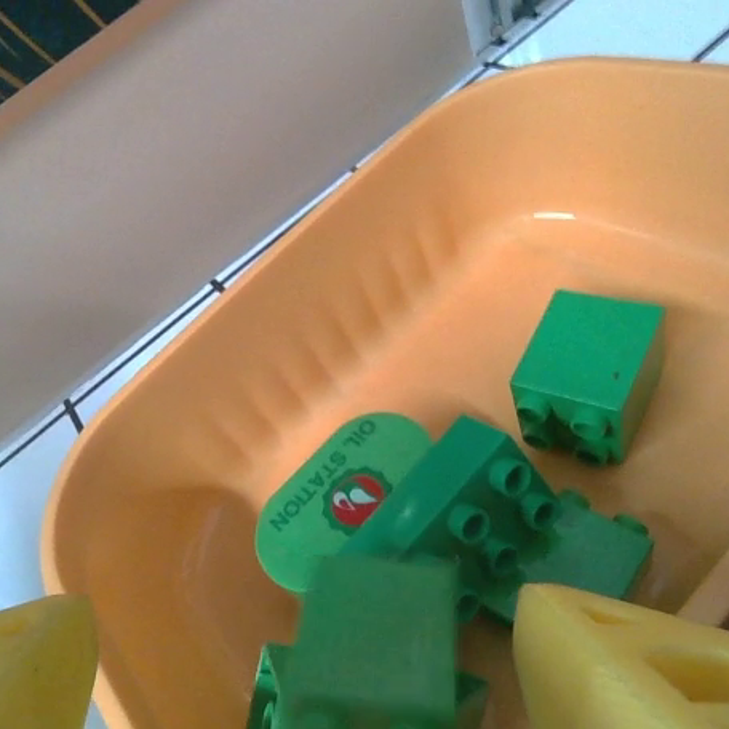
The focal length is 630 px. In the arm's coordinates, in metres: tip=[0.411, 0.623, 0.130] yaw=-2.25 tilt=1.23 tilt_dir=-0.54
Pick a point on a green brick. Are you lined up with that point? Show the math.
Green brick: at (584, 379)
Where the gripper would land if lowered straight down: (370, 691)
Error right in the picture ≈ 0.061 m
Error up in the picture ≈ 0.085 m
Picture right, in the arm's axes = (cos(yaw), sin(yaw)) = (cos(-2.25), sin(-2.25)) = (-0.628, -0.778)
Picture up, in the arm's axes = (-sin(yaw), cos(yaw)) = (0.778, -0.628)
Move = error right * picture right + error up * picture up = 0.061 * (-0.628, -0.778) + 0.085 * (0.778, -0.628) = (0.028, -0.101) m
Target = tip + move = (0.411, 0.623) + (0.028, -0.101) = (0.439, 0.522) m
Length of the move = sqrt(0.028^2 + (-0.101)^2) = 0.105 m
Lined up (within 0.02 m)? 0.105 >= 0.02, so no
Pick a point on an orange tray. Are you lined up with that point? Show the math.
Orange tray: at (641, 179)
Where the gripper would land if lowered straight down: (370, 691)
Error right in the picture ≈ 0.104 m
Error up in the picture ≈ 0.161 m
Picture right, in the arm's axes = (cos(yaw), sin(yaw)) = (cos(-2.25), sin(-2.25)) = (-0.628, -0.778)
Picture up, in the arm's axes = (-sin(yaw), cos(yaw)) = (0.778, -0.628)
Move = error right * picture right + error up * picture up = 0.104 * (-0.628, -0.778) + 0.161 * (0.778, -0.628) = (0.060, -0.182) m
Target = tip + move = (0.411, 0.623) + (0.060, -0.182) = (0.471, 0.441) m
Length of the move = sqrt(0.060^2 + (-0.182)^2) = 0.192 m
Lined up (within 0.02 m)? 0.192 >= 0.02, so no
